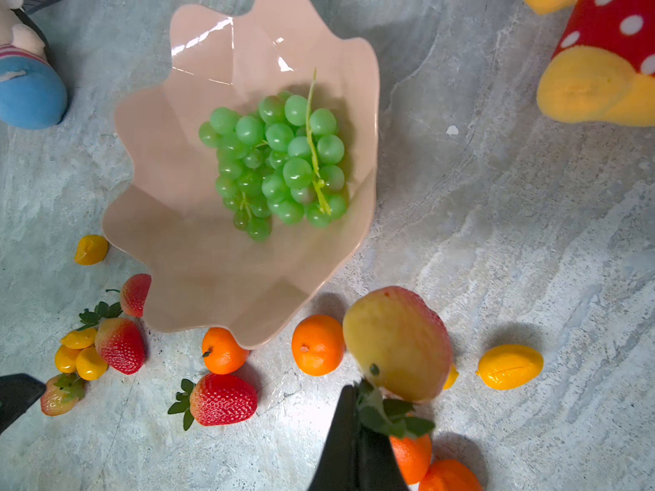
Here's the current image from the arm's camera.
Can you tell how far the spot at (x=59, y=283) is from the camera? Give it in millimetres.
Approx. 409 mm

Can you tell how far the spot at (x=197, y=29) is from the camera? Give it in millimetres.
Approx. 238 mm

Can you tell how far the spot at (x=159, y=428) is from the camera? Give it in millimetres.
Approx. 311 mm

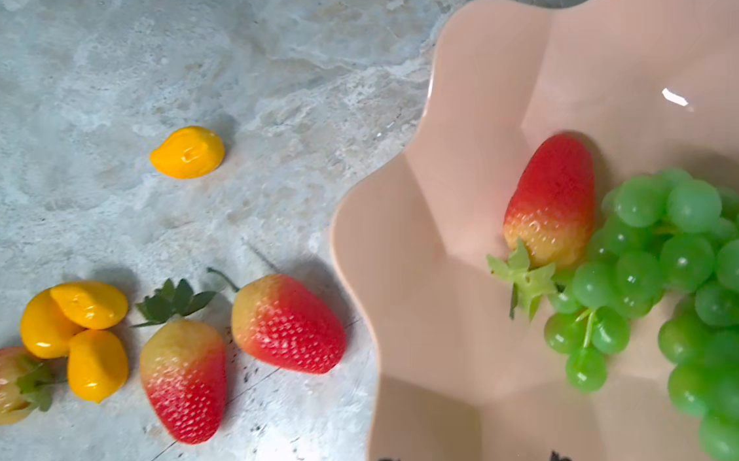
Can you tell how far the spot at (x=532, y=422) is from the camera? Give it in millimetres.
Approx. 186 mm

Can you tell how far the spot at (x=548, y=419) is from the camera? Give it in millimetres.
Approx. 186 mm

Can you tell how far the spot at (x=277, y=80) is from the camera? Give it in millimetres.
Approx. 290 mm

